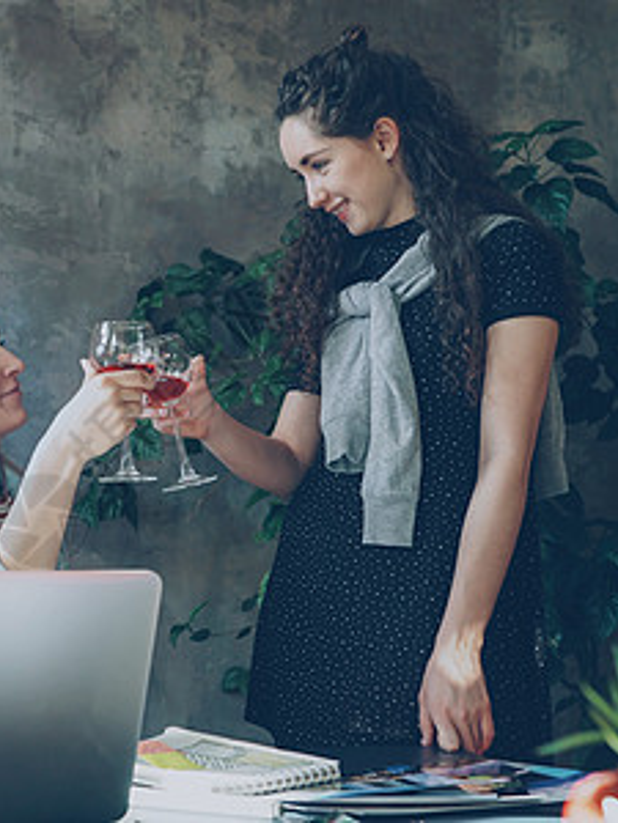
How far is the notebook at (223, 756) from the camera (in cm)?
117.6
